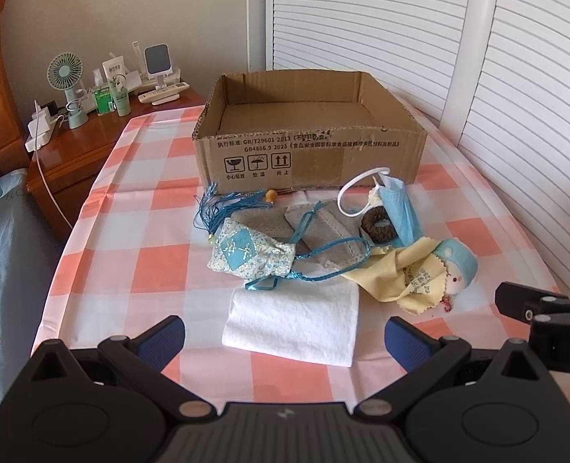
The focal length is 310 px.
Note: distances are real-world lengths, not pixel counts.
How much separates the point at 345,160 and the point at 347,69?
0.53 m

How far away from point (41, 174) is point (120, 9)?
22.83 inches

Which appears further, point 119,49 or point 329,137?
point 119,49

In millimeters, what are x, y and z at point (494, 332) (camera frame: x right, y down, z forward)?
(189, 88, 218)

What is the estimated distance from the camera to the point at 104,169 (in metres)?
0.40

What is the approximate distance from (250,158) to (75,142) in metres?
0.56

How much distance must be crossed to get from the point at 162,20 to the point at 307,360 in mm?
1033

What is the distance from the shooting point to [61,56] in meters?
0.53

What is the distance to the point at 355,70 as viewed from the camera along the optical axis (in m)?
0.69

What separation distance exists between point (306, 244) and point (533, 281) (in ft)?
0.85

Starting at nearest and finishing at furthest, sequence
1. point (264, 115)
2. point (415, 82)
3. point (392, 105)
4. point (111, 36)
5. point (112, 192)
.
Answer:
1. point (112, 192)
2. point (392, 105)
3. point (264, 115)
4. point (415, 82)
5. point (111, 36)

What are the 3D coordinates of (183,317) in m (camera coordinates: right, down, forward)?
(-0.085, 0.071, 0.240)

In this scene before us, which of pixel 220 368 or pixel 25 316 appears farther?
pixel 25 316

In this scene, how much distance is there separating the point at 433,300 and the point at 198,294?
20.4cm

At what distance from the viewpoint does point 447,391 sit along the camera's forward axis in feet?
0.19

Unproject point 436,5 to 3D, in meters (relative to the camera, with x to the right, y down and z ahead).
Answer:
(0.284, -0.432, 0.408)

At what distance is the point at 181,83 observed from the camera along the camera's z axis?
0.73m

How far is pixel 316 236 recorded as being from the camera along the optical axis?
276 mm

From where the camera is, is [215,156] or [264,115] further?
[264,115]

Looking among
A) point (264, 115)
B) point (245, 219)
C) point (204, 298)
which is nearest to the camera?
point (204, 298)

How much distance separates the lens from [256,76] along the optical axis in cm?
46.9

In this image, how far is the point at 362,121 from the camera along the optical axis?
0.45m

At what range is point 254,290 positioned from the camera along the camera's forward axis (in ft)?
0.79
